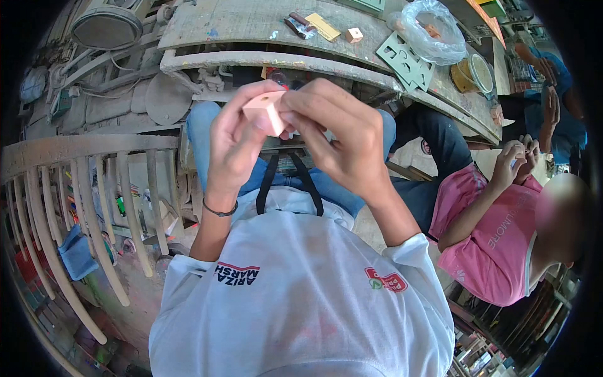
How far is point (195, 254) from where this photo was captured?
0.27m

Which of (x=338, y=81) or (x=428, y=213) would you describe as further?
(x=338, y=81)

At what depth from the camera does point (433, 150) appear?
0.61 meters

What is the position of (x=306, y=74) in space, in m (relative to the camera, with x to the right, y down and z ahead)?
(0.021, -0.454, 0.677)

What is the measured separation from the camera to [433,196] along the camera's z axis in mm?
608

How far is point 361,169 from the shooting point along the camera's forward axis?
151 mm

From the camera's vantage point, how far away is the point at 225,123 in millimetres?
167

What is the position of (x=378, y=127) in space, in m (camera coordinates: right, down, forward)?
(0.060, -0.047, 0.137)

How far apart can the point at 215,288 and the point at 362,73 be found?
21.17 inches

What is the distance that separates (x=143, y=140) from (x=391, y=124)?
691mm

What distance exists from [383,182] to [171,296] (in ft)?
1.00

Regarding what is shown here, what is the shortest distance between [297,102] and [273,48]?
64.5 centimetres

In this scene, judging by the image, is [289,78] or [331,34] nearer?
[331,34]

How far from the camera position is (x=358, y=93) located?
2.319 ft

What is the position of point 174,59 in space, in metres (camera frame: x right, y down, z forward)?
(-0.341, -0.353, 0.353)

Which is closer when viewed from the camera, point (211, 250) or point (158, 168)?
point (211, 250)

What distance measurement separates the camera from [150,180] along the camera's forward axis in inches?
19.45

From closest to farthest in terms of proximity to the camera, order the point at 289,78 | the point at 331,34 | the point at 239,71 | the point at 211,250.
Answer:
the point at 211,250 < the point at 331,34 < the point at 239,71 < the point at 289,78

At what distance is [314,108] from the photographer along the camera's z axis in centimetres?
12.8

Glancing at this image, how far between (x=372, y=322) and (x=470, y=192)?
23.47 inches

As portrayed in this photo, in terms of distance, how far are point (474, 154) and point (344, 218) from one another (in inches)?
68.21

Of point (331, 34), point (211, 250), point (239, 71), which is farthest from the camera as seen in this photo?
point (239, 71)

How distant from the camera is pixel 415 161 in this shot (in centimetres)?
114.1
